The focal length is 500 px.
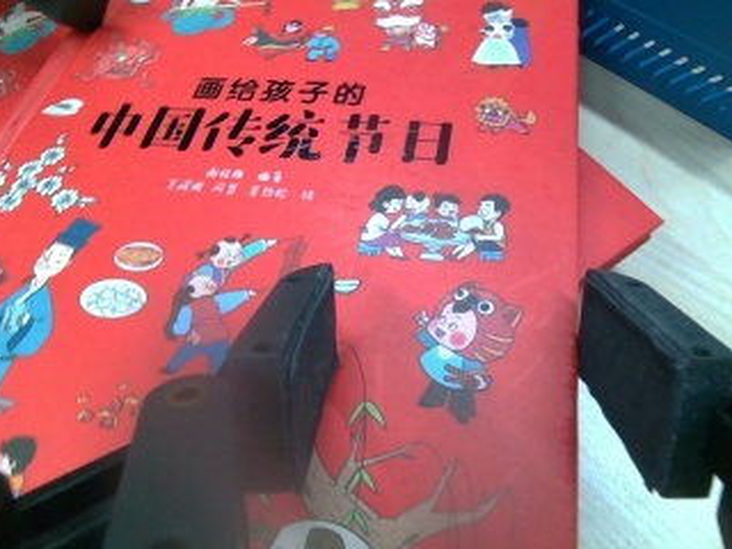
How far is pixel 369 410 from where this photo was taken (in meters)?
0.088

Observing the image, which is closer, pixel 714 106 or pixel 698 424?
pixel 698 424

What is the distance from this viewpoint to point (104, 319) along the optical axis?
0.107 meters

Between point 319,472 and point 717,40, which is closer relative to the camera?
point 319,472

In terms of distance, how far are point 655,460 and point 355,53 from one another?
0.451 ft

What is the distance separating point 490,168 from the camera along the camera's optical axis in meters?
0.115

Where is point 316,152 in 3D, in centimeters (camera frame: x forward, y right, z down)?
(12.9, -1.2, -3.1)

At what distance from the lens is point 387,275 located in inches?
3.96

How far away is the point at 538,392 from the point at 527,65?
98 millimetres

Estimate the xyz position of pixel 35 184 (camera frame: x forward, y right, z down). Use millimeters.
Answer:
(138, -86, -24)

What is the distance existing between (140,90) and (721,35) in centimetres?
18.0

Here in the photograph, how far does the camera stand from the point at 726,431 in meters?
0.060

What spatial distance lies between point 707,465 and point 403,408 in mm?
46

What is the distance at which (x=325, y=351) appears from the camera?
8.4cm

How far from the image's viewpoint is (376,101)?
0.138 metres

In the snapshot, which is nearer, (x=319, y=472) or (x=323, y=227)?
(x=319, y=472)

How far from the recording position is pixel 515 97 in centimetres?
13.1
